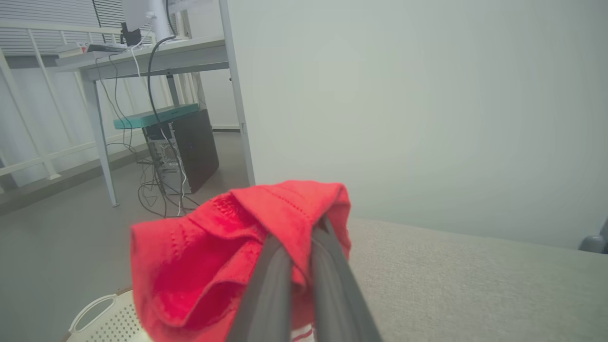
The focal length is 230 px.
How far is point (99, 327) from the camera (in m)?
0.57
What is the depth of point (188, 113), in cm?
157.8
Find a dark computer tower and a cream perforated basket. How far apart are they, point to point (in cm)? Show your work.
Dark computer tower: pixel (188, 131), depth: about 151.9 cm
Cream perforated basket: pixel (115, 327), depth: about 60.4 cm
Offset across the image: about 76.3 cm
Depth offset = 151.9 - 60.4 = 91.5 cm
Straight-line distance = sqrt(offset across the image^2 + depth offset^2) = sqrt(76.3^2 + 91.5^2) = 119.1 cm
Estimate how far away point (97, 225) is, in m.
1.29
